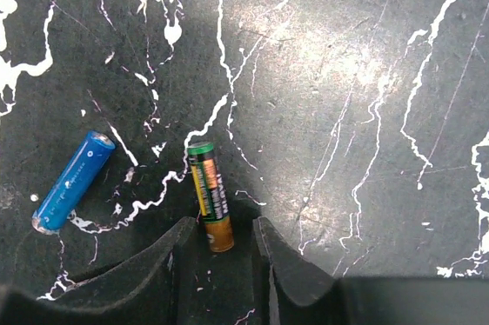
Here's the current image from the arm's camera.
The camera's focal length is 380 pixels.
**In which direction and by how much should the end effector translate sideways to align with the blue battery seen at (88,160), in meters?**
0.046 m to the left.

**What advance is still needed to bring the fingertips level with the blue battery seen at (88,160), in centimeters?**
0.9 cm.

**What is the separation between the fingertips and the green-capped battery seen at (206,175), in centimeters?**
2.3 cm.

